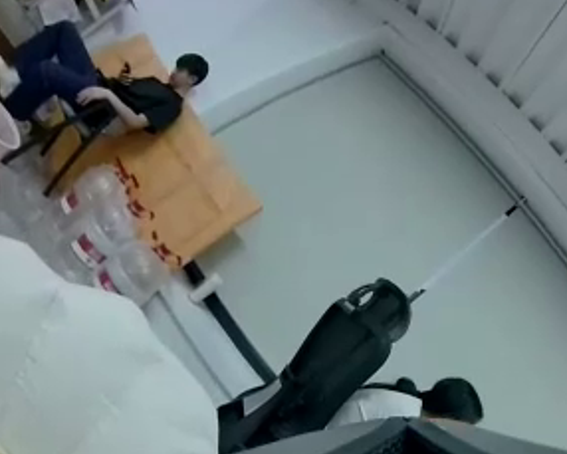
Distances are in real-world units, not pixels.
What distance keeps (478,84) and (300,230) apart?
5.136 feet

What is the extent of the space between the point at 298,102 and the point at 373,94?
21.01 inches

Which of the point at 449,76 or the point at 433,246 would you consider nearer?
the point at 433,246

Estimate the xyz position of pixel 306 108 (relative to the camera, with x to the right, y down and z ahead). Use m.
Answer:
(0.123, -0.808, 2.058)

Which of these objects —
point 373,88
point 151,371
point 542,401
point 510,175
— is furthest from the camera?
point 373,88

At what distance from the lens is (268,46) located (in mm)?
2061

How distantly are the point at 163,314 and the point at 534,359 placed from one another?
6.902ft

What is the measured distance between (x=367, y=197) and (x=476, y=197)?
729 millimetres

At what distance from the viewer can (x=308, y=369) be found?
895 mm

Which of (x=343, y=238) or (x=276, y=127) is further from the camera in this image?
(x=276, y=127)

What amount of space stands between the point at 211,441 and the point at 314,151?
5.528ft

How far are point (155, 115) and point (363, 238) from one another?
132.7 centimetres

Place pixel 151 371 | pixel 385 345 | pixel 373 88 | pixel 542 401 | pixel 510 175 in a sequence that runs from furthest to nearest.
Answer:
1. pixel 373 88
2. pixel 510 175
3. pixel 542 401
4. pixel 385 345
5. pixel 151 371

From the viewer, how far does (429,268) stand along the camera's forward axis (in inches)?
60.88

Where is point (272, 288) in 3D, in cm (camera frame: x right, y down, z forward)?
(-6.5, 32.5, 163.9)

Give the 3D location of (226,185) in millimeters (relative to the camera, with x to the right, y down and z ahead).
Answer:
(-287, -210, 1618)

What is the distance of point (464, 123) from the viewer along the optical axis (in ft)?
5.854

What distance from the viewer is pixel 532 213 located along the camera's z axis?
5.075 feet

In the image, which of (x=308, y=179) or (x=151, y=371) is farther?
(x=308, y=179)

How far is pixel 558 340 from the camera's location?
1.235 meters

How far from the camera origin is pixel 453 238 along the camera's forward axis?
1.587 m

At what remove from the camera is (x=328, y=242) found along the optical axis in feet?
5.543

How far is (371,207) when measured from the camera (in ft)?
5.682
